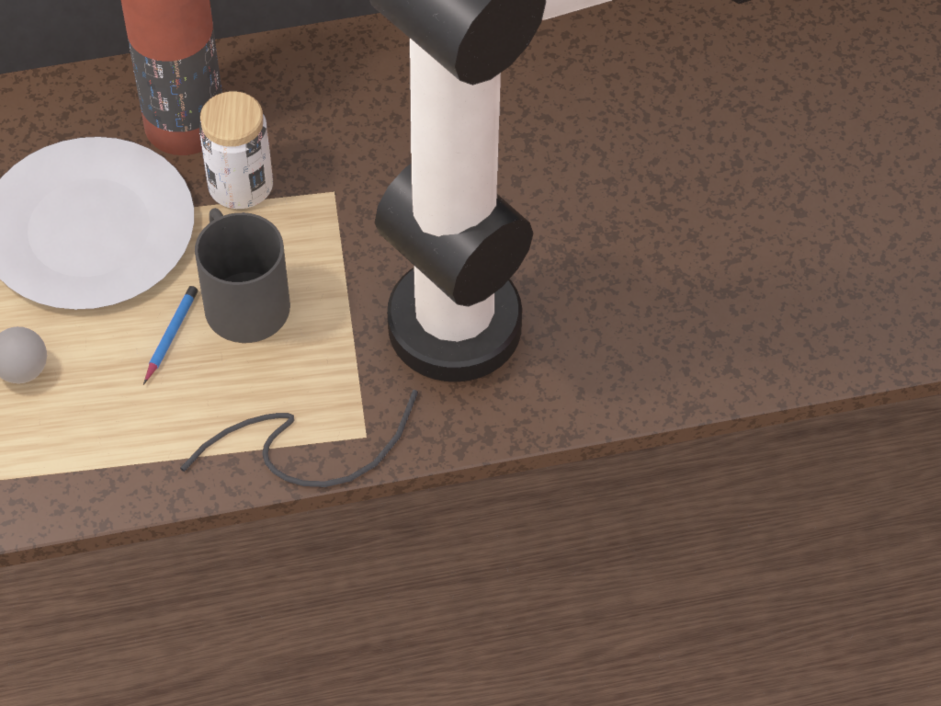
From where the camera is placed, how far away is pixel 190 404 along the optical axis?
7.864ft

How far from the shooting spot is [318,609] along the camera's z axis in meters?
3.331

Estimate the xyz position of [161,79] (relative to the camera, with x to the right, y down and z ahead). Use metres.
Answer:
(-0.317, -0.280, 2.465)

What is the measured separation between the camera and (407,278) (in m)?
2.438

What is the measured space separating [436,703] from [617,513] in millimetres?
389

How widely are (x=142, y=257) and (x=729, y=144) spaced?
2.083 feet

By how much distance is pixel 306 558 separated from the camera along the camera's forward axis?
3.375 meters

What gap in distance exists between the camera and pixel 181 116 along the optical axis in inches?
98.97

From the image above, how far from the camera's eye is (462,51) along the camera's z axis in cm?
198.4

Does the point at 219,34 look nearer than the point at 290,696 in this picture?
Yes

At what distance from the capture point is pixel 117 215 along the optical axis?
99.20 inches

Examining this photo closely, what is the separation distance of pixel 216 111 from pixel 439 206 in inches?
13.61

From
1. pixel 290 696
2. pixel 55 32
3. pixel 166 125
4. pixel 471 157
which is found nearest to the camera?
pixel 471 157

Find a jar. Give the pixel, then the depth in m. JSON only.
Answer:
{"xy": [235, 150], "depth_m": 2.442}

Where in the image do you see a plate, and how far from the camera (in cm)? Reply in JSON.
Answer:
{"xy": [91, 222], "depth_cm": 251.4}

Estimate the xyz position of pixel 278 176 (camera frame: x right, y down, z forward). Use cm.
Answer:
(-20.4, -18.8, 255.4)

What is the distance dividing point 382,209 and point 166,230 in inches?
12.43

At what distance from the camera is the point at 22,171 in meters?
2.540

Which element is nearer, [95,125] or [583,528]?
[95,125]
